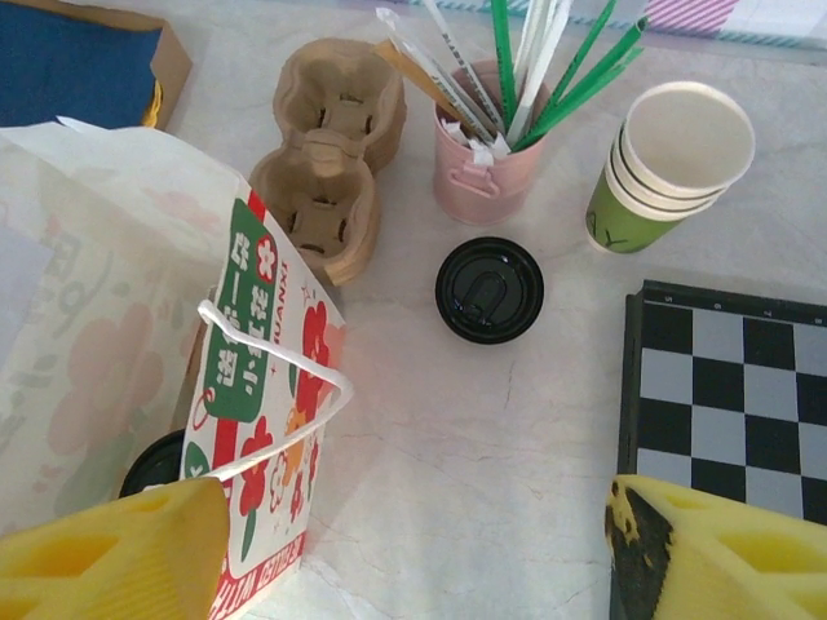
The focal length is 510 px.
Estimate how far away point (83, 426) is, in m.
0.300
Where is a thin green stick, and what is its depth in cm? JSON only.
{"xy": [578, 61], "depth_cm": 35.9}
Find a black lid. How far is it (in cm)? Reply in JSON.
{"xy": [489, 280], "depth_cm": 44.0}
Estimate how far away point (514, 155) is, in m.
0.382
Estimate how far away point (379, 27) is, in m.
0.567
